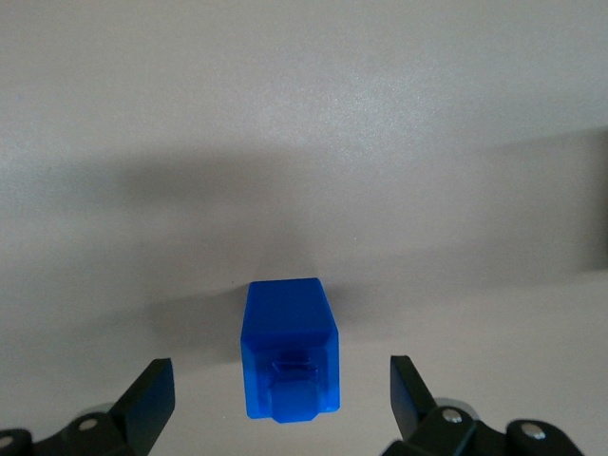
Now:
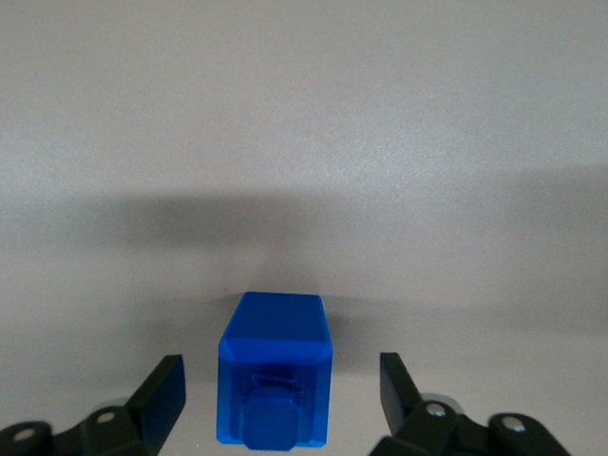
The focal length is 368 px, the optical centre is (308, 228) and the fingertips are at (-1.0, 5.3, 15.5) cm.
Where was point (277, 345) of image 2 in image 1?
[291, 335]
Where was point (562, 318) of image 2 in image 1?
[533, 273]
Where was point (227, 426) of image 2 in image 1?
[256, 405]
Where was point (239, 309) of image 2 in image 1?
[249, 304]
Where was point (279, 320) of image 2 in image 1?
[287, 309]
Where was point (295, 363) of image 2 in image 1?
[308, 348]
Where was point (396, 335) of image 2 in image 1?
[391, 303]
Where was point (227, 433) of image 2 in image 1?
[257, 411]
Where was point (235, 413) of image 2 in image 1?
[262, 394]
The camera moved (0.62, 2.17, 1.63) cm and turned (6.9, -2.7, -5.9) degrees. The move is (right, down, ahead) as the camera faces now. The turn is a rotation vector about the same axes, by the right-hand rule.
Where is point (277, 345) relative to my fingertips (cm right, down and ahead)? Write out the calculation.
In image 1: (291, 335)
Lens distortion: small
Without the rotation = (291, 335) rotated by (-6.9, 2.7, 5.9) degrees = (294, 383)
Parallax in y = 383 - 345 = 38 px
Pixels from centre = 383 - 228 = 155 px
Depth = (focal length · move down - pixels from centre · move ahead) / parallax = (368 · 2.17 - 155 · 1.63) / 38 = (798.56 - 252.65) / 38 = 545.91 / 38 = 14.4 cm
Right of the camera = (x - centre x) · depth / focal length = (277 - 308) · 14.4 / 368 = -1.2 cm
Down from the camera = (y - centre y) · depth / focal length = (345 - 228) · 14.4 / 368 = 4.6 cm
From the fingertips = (right, down, depth) - fingertips = (-1.2, 4.6, 14.4) - (-1.0, 5.3, 15.5) = (-0.2, -0.7, -1.1) cm
Would the fingertips close on that exact spot? yes
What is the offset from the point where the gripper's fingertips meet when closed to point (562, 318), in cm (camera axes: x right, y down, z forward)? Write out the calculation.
In image 1: (533, 273)
Lens distortion: small
Without the rotation = (533, 273) rotated by (-6.9, 2.7, 5.9) degrees = (555, 346)
Parallax in y = 346 - 318 = 28 px
Pixels from centre = 346 - 228 = 118 px
Depth = (focal length · move down - pixels from centre · move ahead) / parallax = (368 · 2.17 - 118 · 1.63) / 28 = (798.56 - 192.34) / 28 = 606.22 / 28 = 21.7 cm
Right of the camera ≈ 15.2 cm
Down from the camera ≈ 5.4 cm
From the fingertips = (right, down, depth) - fingertips = (15.2, 5.4, 21.7) - (-1.0, 5.3, 15.5) = (16.2, 0.1, 6.2) cm
Would the fingertips close on that exact spot? no
